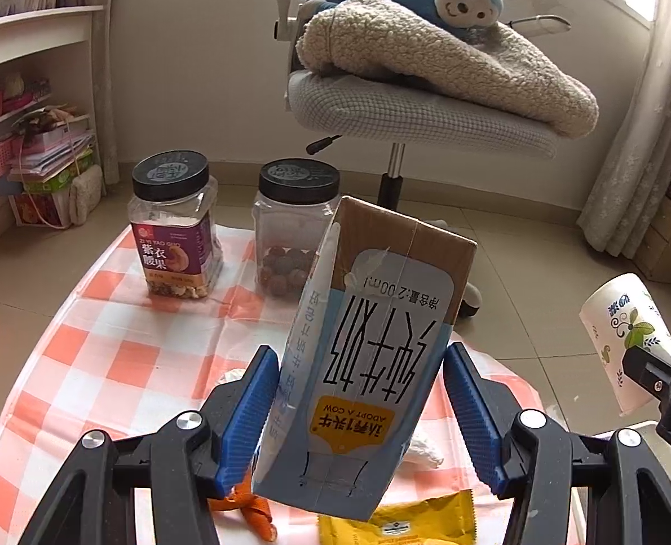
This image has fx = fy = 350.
Let me know how far beyond the yellow wrapper at x=401, y=530 the spot at x=524, y=257 sits along the viewing direction. Report lengths in centimeters. -> 86.2 cm.
Let me know how far beyond the spot at x=446, y=30 the spot at x=250, y=124 sits along the viewing direction. Report lengths in centimeters. -> 69.1 cm.
Let me know how far beyond the checked table at x=104, y=344 the spot at x=82, y=217 sits along the viewing direction. Report lengths in centimeters. -> 63.3 cm.
Let me know how far beyond the spot at x=233, y=343 the spot at x=127, y=136 sits along the viewing direction. Report lengths in centimeters. -> 73.0 cm.
Tell me how far into the scene the spot at x=457, y=295 sits, measured from the camera. Report lengths in centimeters. -> 10.3 cm.
